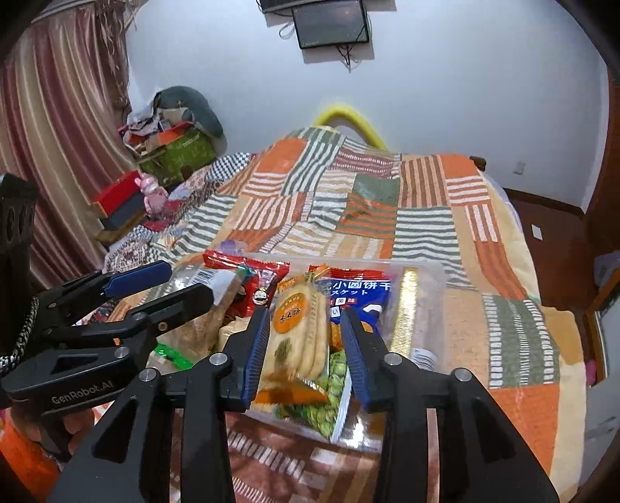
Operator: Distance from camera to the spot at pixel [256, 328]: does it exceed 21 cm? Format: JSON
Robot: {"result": false}
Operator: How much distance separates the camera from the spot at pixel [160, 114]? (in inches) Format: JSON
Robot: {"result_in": 52.0}
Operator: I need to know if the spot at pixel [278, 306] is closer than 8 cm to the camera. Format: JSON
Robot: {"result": false}
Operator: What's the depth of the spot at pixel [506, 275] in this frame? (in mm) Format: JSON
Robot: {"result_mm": 277}
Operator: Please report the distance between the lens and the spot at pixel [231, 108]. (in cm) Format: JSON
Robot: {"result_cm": 141.0}
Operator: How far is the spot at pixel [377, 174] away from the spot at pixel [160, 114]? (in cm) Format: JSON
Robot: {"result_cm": 168.4}
